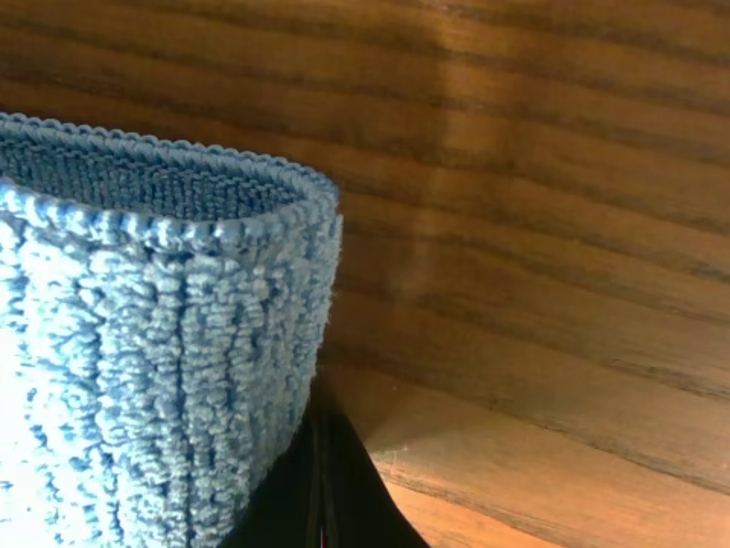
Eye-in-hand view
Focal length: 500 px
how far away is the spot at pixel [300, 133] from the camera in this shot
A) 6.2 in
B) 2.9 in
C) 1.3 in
B)

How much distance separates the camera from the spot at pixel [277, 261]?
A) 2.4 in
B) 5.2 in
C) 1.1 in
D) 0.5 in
A)

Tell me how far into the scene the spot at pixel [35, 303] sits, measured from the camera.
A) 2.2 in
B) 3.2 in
A)

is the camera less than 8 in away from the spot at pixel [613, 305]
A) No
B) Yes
B)

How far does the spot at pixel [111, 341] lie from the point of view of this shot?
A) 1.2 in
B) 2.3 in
B)

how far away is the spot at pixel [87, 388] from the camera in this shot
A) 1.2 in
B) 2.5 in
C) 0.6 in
B)

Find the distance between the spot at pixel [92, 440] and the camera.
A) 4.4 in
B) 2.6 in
B)

